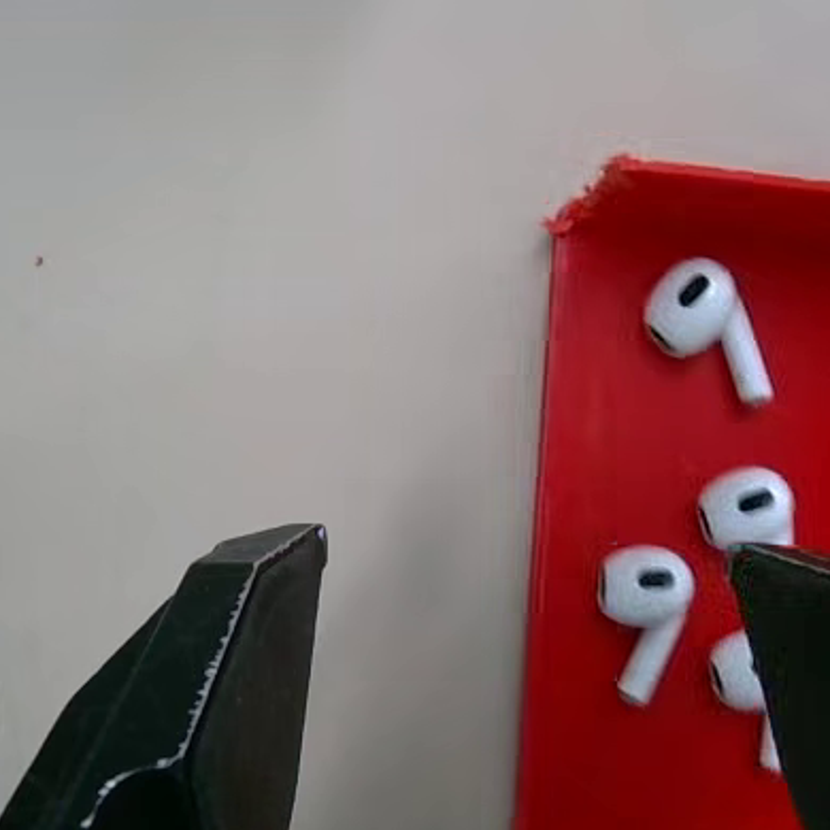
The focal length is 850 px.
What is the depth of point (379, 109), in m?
0.158
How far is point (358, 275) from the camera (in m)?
0.159
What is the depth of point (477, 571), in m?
0.165
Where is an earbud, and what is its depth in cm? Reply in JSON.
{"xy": [696, 309], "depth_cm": 15.1}
